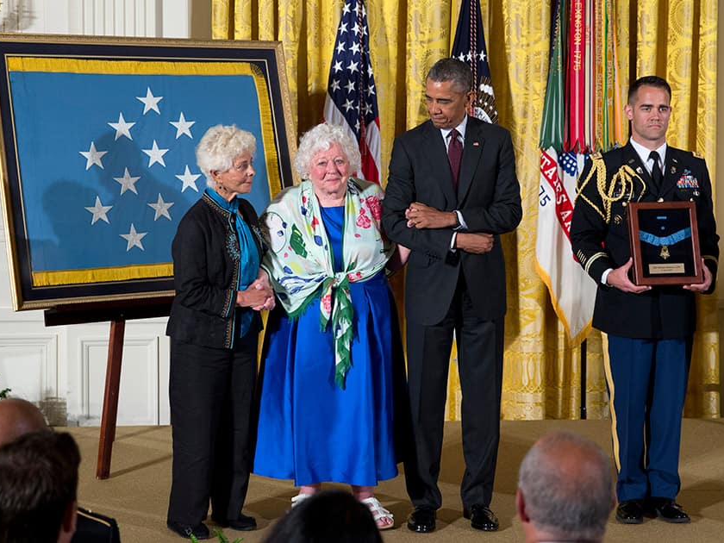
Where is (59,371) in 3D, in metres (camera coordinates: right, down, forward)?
(-1.67, 0.55, 6.03)

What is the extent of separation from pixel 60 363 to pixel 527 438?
2.57 m

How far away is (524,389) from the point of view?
20.8ft

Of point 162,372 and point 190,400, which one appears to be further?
point 162,372

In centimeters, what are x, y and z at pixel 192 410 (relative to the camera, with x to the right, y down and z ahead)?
(-63, 52, 406)

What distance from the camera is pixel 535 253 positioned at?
245 inches

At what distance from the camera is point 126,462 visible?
5287 millimetres

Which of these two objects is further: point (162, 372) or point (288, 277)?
point (162, 372)

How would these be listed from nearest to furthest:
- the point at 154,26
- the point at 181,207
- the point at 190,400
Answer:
the point at 190,400 → the point at 181,207 → the point at 154,26

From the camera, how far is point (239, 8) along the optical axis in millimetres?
6130

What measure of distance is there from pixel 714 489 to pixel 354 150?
2.19 m

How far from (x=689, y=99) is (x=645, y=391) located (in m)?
2.51

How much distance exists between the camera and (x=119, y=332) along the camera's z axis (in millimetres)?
4898

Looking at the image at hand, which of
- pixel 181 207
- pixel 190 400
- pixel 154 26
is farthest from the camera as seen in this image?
pixel 154 26

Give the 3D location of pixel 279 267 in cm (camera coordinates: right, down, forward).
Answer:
(-32, -1, 421)

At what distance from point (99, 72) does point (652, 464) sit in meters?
2.82

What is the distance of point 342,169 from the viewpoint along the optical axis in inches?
163

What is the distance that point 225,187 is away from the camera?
13.4ft

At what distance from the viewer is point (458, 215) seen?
4150 millimetres

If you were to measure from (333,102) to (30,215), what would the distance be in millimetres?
2046

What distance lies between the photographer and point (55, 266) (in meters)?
4.54

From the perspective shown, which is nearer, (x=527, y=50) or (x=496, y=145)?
(x=496, y=145)

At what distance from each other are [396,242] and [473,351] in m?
0.52
